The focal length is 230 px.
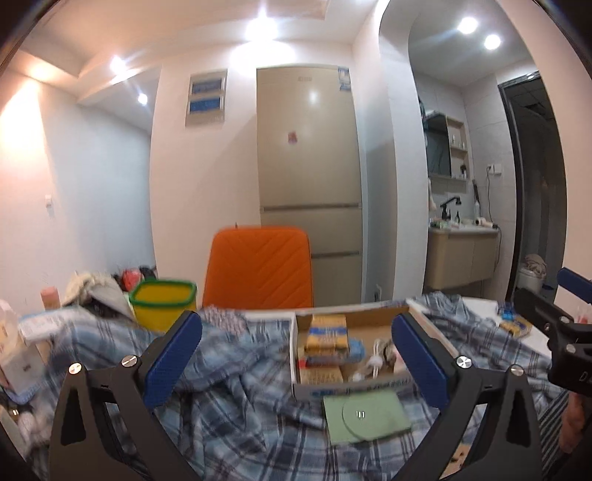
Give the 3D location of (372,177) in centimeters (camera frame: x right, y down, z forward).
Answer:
(55.2, -50.0, 150.7)

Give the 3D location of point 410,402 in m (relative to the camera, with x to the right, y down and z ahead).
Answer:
(0.149, 0.200, 0.214)

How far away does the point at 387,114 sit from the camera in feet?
3.75

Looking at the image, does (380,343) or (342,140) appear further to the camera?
(342,140)

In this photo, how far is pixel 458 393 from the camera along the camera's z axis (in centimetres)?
4.6

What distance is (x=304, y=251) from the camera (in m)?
0.69

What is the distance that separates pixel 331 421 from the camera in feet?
0.63

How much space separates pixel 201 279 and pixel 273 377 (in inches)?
59.62

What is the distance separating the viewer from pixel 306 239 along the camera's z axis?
69.9 cm

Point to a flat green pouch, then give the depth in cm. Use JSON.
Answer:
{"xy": [366, 414], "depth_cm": 19.5}

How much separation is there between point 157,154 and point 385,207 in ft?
5.63

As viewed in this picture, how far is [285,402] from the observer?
0.797ft

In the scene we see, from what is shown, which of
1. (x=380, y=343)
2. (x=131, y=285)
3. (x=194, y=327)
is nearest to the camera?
(x=194, y=327)

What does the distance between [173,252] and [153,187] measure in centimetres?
54.3

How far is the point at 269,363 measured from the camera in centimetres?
32.9

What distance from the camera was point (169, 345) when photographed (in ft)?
0.25

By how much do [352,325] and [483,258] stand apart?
64.04 inches

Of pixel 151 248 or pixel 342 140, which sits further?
pixel 151 248

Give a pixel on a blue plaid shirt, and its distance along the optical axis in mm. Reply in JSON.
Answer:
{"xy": [229, 406], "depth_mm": 223}

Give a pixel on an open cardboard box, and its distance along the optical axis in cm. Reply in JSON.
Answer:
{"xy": [351, 389], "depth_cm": 23.4}

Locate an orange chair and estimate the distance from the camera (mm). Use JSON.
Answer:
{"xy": [259, 266], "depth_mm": 719}
